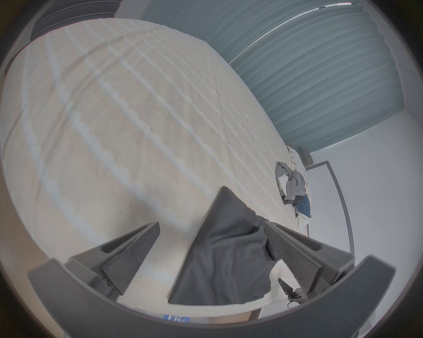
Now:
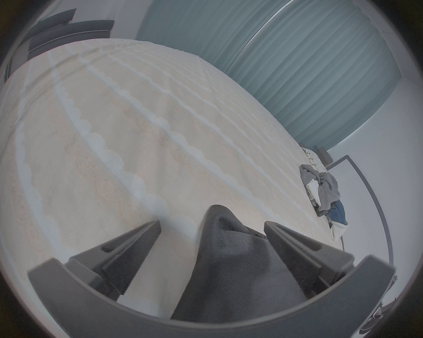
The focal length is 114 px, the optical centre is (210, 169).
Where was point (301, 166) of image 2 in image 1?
[277, 163]
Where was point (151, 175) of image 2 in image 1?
[187, 160]
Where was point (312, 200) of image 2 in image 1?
[280, 190]
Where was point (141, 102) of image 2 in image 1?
[174, 109]
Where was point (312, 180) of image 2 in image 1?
[284, 175]
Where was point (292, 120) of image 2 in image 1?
[285, 119]
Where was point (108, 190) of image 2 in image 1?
[168, 166]
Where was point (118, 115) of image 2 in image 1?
[163, 120]
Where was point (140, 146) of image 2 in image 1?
[179, 143]
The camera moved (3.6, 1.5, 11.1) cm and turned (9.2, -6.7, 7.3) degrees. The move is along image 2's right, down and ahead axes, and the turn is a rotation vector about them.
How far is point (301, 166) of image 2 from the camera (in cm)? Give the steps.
In image 1: (277, 163)
Lens distortion: too large to triangulate
Estimated depth: about 44.0 cm
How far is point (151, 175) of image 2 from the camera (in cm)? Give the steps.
In image 1: (187, 160)
Lens distortion: small
Corrected for the turn = (187, 160) rotated by (-9.2, 6.7, -7.3) degrees = (201, 180)
Disparity in x = 201 - 151 = 50 px
Pixels from centre = 201 - 210 = -9 px
Depth = (focal length * move right - pixels from centre * move ahead) / disparity = (114 * 3.6 - (-9) * 11.1) / 50 = (410.4 - (-99.9)) / 50 = 510.3 / 50 = 10.2 cm
